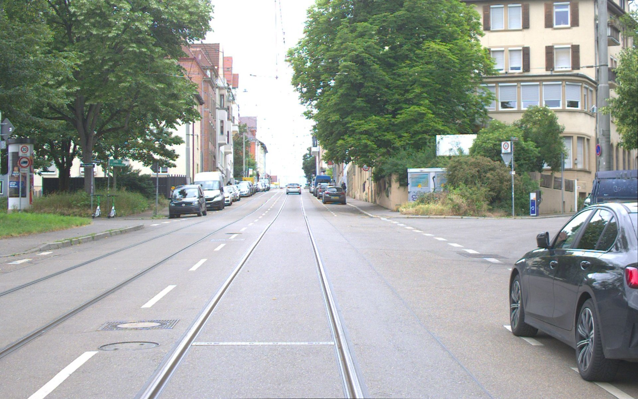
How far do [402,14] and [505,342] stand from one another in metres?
61.4

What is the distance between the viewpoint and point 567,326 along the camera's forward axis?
10.0 metres

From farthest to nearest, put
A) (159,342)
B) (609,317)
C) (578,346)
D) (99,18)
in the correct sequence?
(99,18), (159,342), (578,346), (609,317)

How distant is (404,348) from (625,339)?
2597 mm

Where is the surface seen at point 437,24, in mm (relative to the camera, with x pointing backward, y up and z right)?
(-72821, 10830, 7725)

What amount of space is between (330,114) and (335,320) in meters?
60.6

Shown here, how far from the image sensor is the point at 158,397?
316 inches

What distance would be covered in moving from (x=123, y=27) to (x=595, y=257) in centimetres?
5617

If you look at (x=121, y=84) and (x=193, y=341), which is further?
(x=121, y=84)

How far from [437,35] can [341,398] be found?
68034 mm

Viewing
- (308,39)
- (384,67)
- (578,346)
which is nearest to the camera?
(578,346)

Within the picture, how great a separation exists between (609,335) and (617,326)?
0.23 meters

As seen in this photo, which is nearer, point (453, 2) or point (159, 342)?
point (159, 342)

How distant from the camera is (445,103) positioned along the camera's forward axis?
71607mm

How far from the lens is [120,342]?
11.0 meters

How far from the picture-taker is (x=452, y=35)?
2877 inches

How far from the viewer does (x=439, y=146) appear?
6743 centimetres

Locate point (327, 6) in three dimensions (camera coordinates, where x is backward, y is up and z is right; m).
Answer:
(-74.91, 12.31, 0.70)

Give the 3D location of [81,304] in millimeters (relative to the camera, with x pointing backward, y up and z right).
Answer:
(-14554, -1382, -3010)

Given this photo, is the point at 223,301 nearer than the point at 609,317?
No

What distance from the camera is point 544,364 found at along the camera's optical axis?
9996 mm

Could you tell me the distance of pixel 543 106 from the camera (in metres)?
72.6

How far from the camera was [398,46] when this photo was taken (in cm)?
7371
